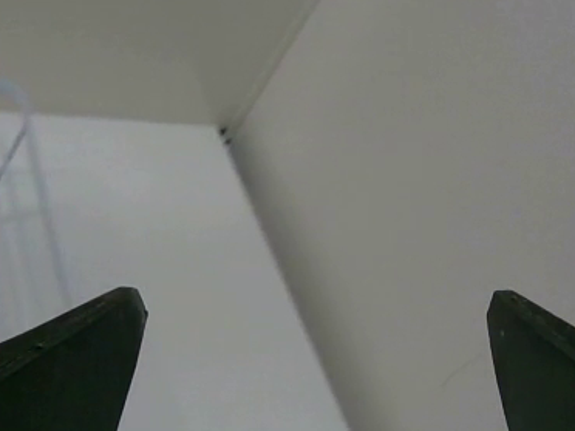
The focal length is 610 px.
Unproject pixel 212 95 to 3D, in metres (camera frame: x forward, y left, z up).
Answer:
(0.632, 0.076, 0.123)

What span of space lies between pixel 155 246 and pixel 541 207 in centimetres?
32.2

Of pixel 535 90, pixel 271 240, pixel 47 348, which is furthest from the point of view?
pixel 271 240

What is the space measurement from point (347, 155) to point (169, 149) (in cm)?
18.5

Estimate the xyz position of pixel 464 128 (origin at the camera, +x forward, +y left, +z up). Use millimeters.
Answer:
(451, -134, 66)

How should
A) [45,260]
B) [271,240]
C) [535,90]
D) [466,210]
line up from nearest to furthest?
[535,90] < [466,210] < [45,260] < [271,240]

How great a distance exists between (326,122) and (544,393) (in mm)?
487

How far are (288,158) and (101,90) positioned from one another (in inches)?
7.38

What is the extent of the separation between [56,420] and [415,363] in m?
0.419

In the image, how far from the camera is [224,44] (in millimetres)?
578

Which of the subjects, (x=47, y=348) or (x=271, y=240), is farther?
(x=271, y=240)

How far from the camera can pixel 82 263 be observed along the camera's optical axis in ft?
1.627

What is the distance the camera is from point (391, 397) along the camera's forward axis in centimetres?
51.6

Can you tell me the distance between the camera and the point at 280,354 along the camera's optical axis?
535mm

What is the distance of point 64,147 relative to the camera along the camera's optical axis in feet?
1.824

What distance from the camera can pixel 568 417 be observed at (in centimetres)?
9.1

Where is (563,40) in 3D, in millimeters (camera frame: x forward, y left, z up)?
(386, -181, 115)

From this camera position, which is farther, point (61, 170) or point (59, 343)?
point (61, 170)

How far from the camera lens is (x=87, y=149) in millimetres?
568

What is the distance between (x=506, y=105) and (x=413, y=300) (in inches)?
6.83

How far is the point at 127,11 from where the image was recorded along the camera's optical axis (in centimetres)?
50.7

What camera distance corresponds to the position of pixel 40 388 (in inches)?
4.21

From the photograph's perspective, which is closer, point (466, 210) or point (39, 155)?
point (466, 210)
